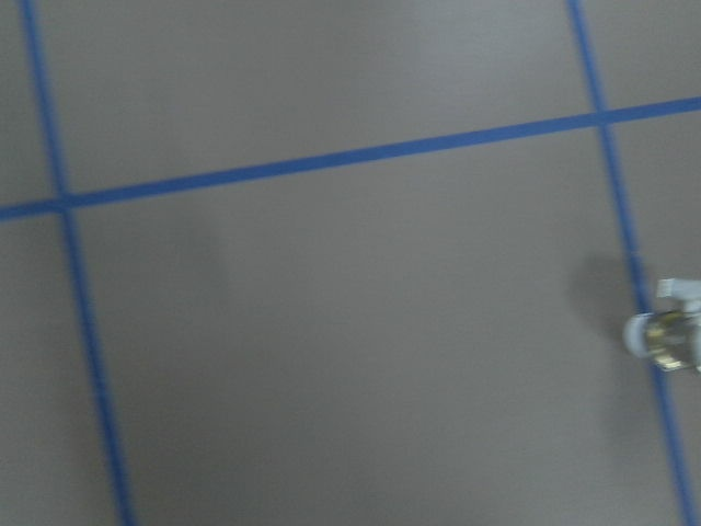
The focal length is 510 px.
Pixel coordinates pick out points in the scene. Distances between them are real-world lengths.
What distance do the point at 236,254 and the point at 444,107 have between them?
0.617ft

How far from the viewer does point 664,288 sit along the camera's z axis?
1.181 feet

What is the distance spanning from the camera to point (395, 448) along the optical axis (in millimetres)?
370

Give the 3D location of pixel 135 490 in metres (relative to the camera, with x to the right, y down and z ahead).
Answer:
(-0.155, 0.163, 0.366)

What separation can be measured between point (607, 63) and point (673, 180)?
0.10m

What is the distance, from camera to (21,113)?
371 millimetres

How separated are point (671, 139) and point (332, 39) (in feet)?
0.87

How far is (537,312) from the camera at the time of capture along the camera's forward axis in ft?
1.23

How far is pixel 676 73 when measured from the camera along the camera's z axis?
38.1 centimetres

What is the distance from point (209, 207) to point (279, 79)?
0.354 feet

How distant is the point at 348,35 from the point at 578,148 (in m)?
0.19

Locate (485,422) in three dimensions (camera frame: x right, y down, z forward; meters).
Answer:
(0.099, 0.115, 0.372)

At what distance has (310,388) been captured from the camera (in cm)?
37.0

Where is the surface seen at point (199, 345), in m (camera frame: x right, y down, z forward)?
(-0.109, 0.059, 0.369)

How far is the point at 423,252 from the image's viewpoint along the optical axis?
37.4cm

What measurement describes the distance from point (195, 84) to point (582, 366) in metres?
0.35

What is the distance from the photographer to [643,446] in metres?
0.37

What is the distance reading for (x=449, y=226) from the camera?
1.231ft
